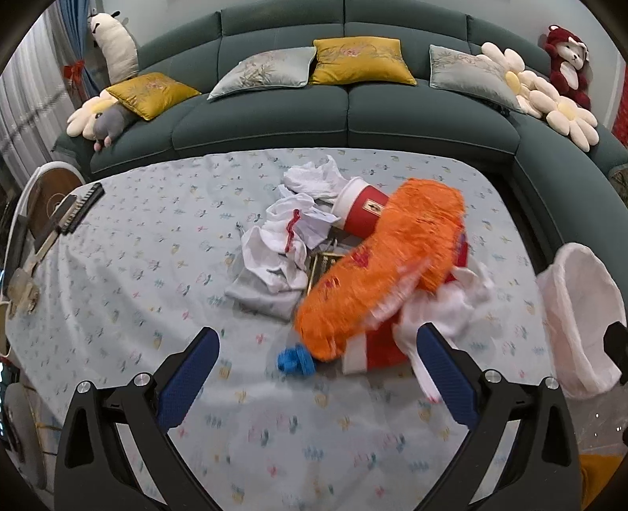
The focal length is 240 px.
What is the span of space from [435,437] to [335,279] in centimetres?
17.7

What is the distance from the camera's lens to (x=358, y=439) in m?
0.166

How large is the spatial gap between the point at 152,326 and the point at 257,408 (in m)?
0.163

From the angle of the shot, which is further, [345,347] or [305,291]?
[305,291]

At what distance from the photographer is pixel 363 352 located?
0.192m

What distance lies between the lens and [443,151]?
735 millimetres

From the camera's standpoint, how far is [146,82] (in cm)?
81.0

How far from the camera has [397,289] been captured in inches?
6.36

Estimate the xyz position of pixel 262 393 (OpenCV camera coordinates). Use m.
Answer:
(-0.048, 0.128, 0.197)

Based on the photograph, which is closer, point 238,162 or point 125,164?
point 238,162

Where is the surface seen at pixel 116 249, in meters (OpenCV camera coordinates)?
(-0.343, -0.010, 0.323)

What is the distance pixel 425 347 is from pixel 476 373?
35 mm

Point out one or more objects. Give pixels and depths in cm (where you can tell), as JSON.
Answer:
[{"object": "orange net bag", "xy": [378, 267]}, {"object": "red packet", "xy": [378, 347], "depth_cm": 19.4}, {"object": "tabletop", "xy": [116, 275], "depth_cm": 29.0}, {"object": "small blue cap", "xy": [295, 359], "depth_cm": 19.5}, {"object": "red cup", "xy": [361, 213], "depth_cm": 27.4}]

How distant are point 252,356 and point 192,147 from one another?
888 millimetres

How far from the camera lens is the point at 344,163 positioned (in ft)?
1.288

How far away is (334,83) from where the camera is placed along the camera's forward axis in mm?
792

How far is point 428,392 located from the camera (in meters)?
0.151
